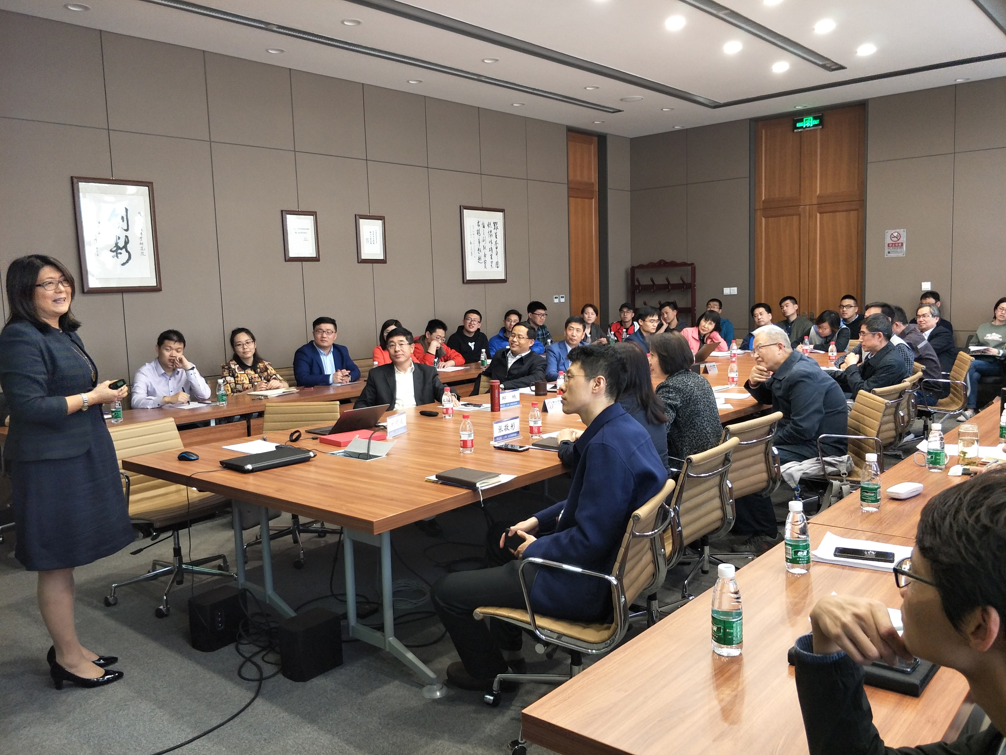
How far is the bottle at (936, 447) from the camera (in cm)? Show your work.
Endpoints: (936, 423), (936, 471)
Physical size ≈ 18.3 cm
Size in pixels = 471 - 423 = 48 px
Focal length ≈ 700 px
Depth = focal length · physical size / size in pixels = 700 · 18.3 / 48 = 266.9 cm
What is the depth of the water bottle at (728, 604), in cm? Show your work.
Endpoints: (725, 564), (727, 656)
Physical size ≈ 18.8 cm
Size in pixels = √((727 - 725)² + (656 - 564)²) = 92 px
Depth = focal length · physical size / size in pixels = 700 · 18.8 / 92 = 143.0 cm
